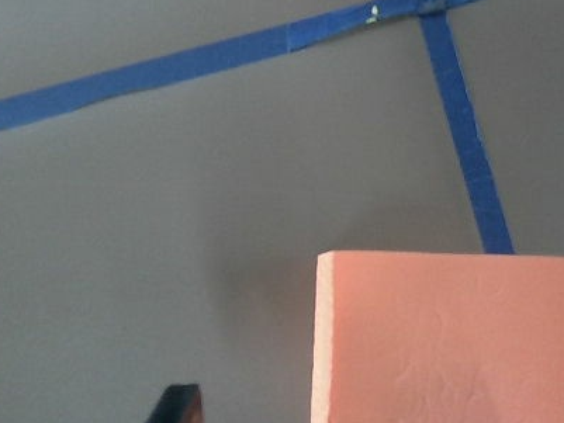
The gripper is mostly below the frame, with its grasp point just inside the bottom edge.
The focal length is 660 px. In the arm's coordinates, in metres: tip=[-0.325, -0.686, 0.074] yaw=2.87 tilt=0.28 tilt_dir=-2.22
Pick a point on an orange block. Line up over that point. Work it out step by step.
Orange block: at (442, 382)
Going straight down, the gripper lands at: (398, 403)
Gap right in the image ≈ 0.011 m
Gap up in the image ≈ 0.005 m
Image right, in the arm's axes = (cos(yaw), sin(yaw)) = (cos(2.87), sin(2.87)) = (-0.963, 0.268)
Image up, in the arm's axes = (-sin(yaw), cos(yaw)) = (-0.268, -0.963)
Move = gap right × image right + gap up × image up = 0.011 × (-0.963, 0.268) + 0.005 × (-0.268, -0.963) = (-0.012, -0.002) m
Target = tip + move = (-0.325, -0.686) + (-0.012, -0.002) = (-0.337, -0.688) m
Length of the move = √((-0.012)² + (-0.002)²) = 0.012 m
Lined up to begin with (within 0.02 m)? 0.012 < 0.02, so yes
